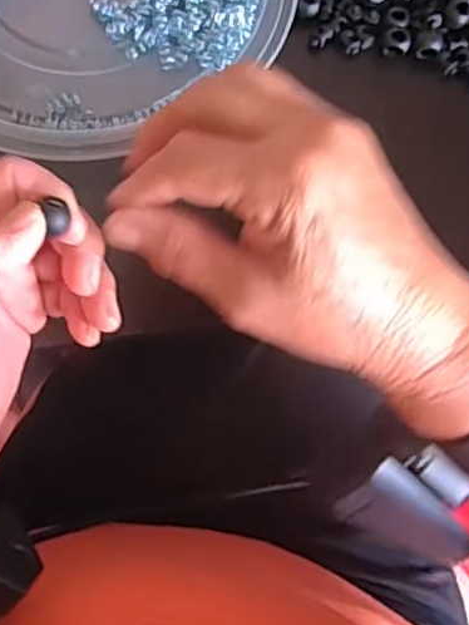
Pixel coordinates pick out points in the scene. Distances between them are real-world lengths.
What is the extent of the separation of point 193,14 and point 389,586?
1.089ft

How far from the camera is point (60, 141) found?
0.342m

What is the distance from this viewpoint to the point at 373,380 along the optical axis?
267mm

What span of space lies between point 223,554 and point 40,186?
0.232m

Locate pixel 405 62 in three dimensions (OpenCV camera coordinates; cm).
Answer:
(9.1, -13.6, 38.7)

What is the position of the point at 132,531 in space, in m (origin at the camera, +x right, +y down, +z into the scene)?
(-0.057, 0.116, 0.403)

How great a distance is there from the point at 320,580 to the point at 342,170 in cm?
24.3

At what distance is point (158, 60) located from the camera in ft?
1.187

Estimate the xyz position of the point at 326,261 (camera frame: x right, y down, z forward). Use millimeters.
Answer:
(29, -18, 239)

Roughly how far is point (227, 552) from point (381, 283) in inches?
8.47

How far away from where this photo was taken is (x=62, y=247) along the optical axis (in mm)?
281

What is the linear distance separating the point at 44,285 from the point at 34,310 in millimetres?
12

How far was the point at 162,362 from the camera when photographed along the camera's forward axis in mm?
475

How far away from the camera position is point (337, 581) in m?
0.404

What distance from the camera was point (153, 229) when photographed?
0.845 feet

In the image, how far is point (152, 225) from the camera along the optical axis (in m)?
0.258

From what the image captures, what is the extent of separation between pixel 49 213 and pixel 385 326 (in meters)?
0.124

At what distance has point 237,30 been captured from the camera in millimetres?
368
